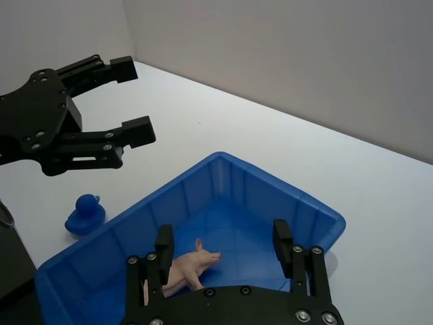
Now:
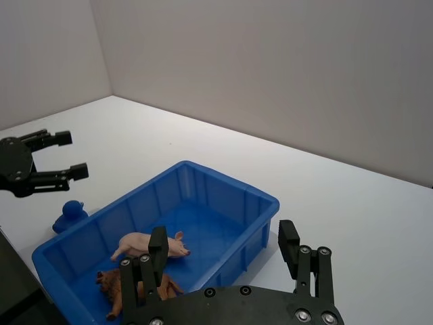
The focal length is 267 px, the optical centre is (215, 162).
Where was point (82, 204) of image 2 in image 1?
[97, 198]
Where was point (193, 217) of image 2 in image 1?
[228, 220]
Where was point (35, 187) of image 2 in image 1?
moved
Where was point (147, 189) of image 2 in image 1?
[174, 188]
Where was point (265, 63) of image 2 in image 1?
[323, 27]
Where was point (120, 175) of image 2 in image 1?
[142, 159]
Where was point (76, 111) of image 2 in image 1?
hidden
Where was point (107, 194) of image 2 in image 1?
[127, 183]
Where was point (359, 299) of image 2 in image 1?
out of view
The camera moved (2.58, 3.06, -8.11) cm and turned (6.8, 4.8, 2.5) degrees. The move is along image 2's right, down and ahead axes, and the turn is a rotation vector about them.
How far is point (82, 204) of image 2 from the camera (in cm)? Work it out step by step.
Match in image 1: (97, 198)
Lens distortion: small
Corrected for the turn = (97, 198) rotated by (-6.8, -4.8, -2.5) degrees = (68, 239)
Shift in y = 239 - 204 = 35 px
Pixels from centre = 239 - 162 = 77 px
Depth = (focal length * move down - pixels from centre * move ahead) / shift = (267 * 3.06 - 77 * (-8.11)) / 35 = (817.02 - (-624.47)) / 35 = 1441.49 / 35 = 41.2 cm
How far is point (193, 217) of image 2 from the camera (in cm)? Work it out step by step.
Match in image 1: (228, 220)
Lens distortion: small
Corrected for the turn = (228, 220) rotated by (-6.8, -4.8, -2.5) degrees = (209, 254)
Shift in y = 254 - 217 = 37 px
Pixels from centre = 254 - 162 = 92 px
Depth = (focal length * move down - pixels from centre * move ahead) / shift = (267 * 3.06 - 92 * (-8.11)) / 37 = (817.02 - (-746.12)) / 37 = 1563.14 / 37 = 42.2 cm
